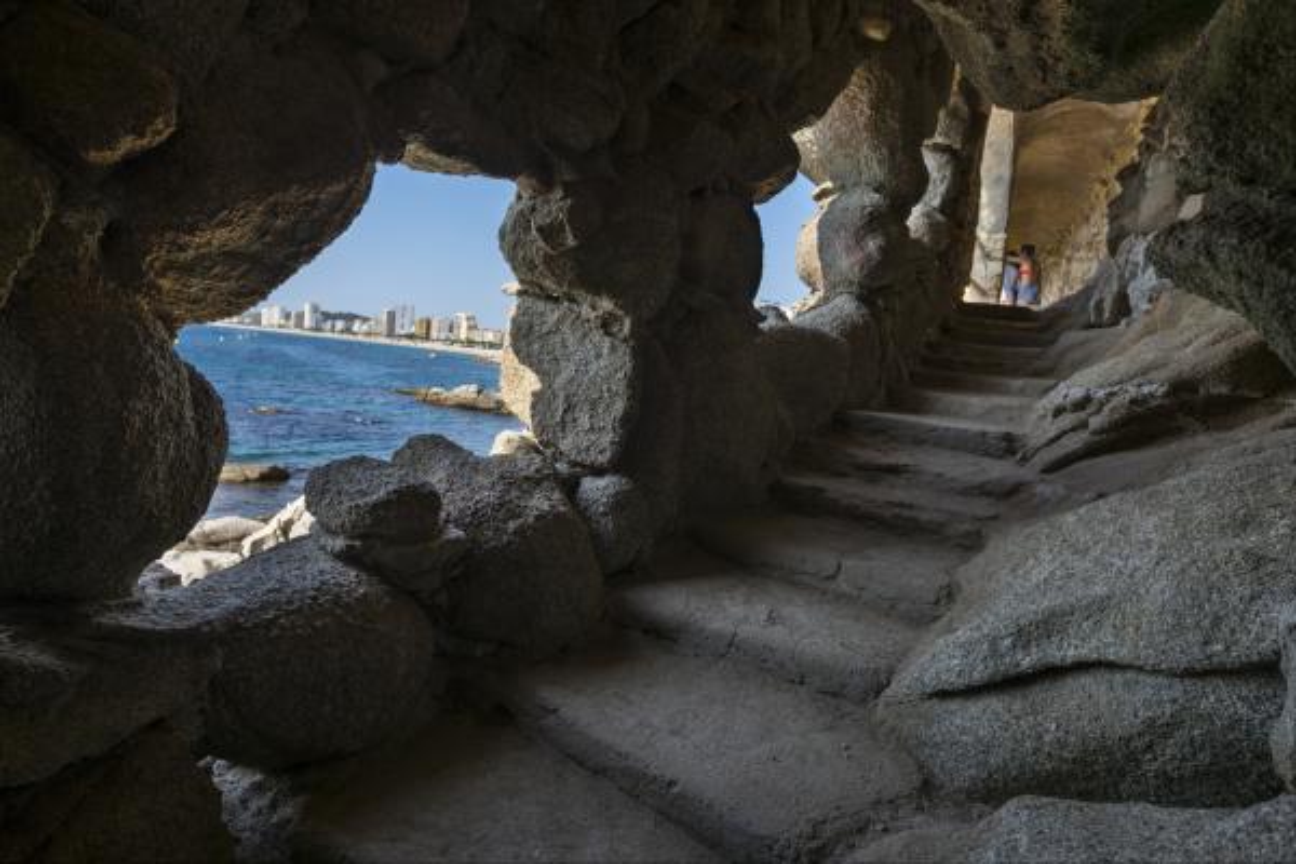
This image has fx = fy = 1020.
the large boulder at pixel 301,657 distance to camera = 2.98 m
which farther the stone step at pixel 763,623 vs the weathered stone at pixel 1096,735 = The stone step
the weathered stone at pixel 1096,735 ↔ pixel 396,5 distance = 2.85 m
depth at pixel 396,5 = 2.95 m
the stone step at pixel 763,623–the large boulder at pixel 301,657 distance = 1.68 m
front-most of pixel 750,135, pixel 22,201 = Pixel 22,201
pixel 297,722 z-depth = 2.98 m
